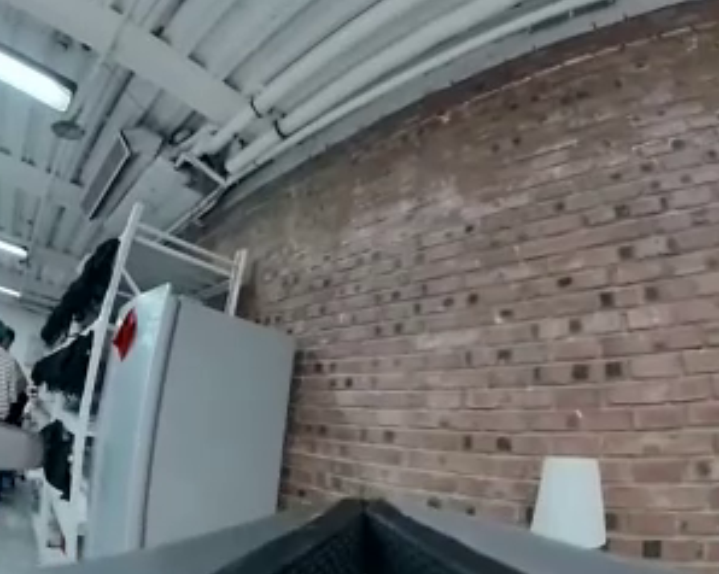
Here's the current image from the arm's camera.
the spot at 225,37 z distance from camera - 166.3 cm
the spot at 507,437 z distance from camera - 84.6 cm
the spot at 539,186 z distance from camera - 103.5 cm
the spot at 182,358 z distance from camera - 103.1 cm
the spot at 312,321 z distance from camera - 148.8 cm
